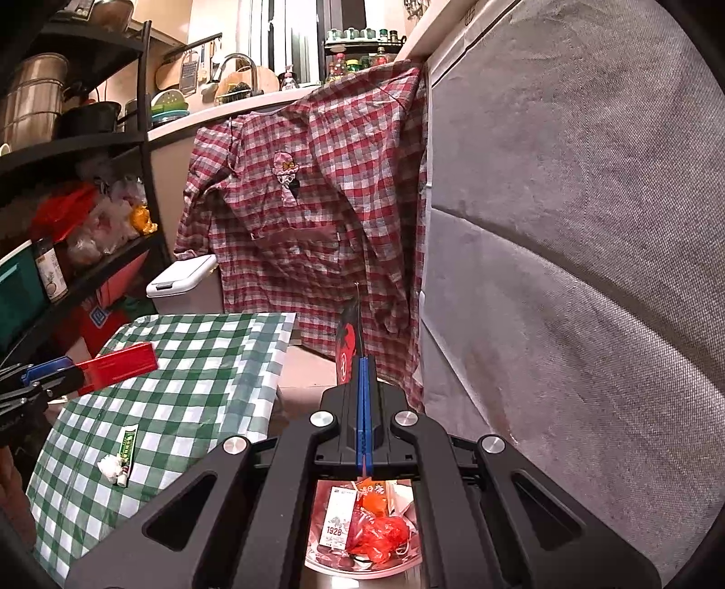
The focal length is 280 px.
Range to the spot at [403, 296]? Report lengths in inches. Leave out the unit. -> 21.6
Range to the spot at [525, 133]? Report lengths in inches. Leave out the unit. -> 5.9
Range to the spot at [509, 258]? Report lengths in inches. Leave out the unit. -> 8.2
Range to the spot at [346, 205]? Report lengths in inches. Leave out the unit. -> 21.8
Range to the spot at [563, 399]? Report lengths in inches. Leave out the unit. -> 5.3
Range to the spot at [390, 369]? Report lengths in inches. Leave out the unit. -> 29.3
